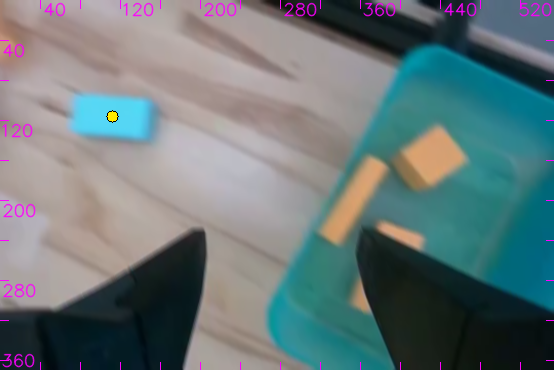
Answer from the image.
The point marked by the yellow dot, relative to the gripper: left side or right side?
Left
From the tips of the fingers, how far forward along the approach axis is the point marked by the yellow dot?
Approximately 158 millimetres
